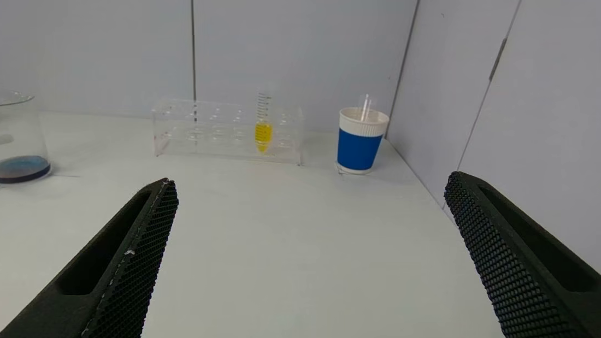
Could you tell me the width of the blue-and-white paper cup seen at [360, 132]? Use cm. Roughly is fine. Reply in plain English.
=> A grasp on the blue-and-white paper cup seen at [360, 132] requires a jaw opening of about 6 centimeters.
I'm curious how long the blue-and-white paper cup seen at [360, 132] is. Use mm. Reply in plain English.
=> The actual length of the blue-and-white paper cup seen at [360, 132] is close to 88 millimeters.
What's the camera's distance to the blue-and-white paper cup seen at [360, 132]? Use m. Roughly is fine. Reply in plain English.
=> From the viewpoint of this photo, the blue-and-white paper cup seen at [360, 132] is 0.53 meters away.
